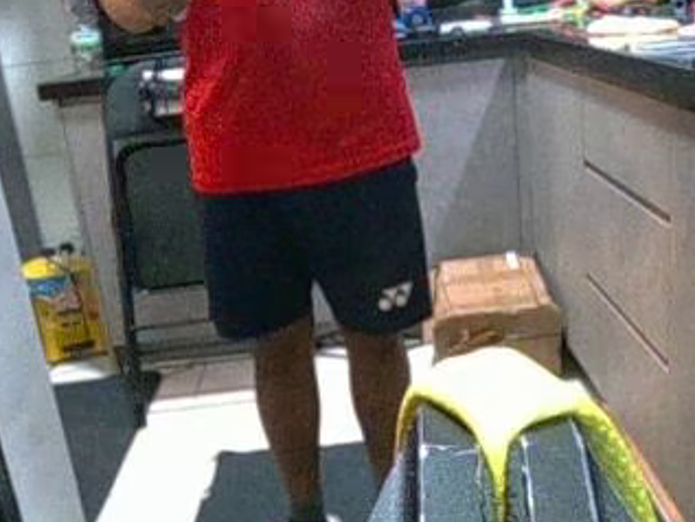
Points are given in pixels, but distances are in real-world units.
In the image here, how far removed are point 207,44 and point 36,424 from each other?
0.564 metres

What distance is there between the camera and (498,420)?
8.9cm

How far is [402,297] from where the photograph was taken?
4.455 ft

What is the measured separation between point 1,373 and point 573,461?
3.773 ft

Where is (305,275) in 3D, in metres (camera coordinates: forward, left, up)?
(1.372, 0.063, -0.024)

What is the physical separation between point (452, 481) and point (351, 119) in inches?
46.64

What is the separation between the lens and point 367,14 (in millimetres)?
1220

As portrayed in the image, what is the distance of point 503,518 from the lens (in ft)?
0.270

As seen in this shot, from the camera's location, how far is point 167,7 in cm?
109.1

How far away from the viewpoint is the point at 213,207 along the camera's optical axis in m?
1.312

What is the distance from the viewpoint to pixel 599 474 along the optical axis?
3.42 inches

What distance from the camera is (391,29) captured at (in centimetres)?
127.7

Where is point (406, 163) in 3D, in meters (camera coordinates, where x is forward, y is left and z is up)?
(1.324, -0.087, 0.141)

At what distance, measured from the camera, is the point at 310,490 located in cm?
152.2

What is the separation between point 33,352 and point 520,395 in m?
1.245

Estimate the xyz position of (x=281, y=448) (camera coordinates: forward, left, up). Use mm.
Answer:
(1484, 109, -313)
